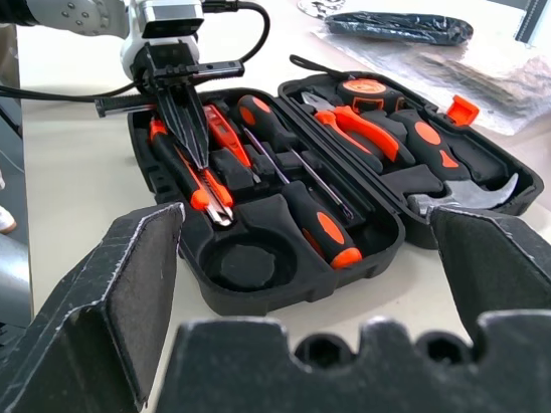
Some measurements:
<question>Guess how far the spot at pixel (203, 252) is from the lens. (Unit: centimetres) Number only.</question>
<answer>24</answer>
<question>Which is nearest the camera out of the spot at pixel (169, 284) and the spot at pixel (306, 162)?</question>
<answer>spot at pixel (169, 284)</answer>
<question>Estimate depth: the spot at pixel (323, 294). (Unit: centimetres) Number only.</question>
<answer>23</answer>
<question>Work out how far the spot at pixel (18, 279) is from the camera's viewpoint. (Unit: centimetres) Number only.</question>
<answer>43</answer>
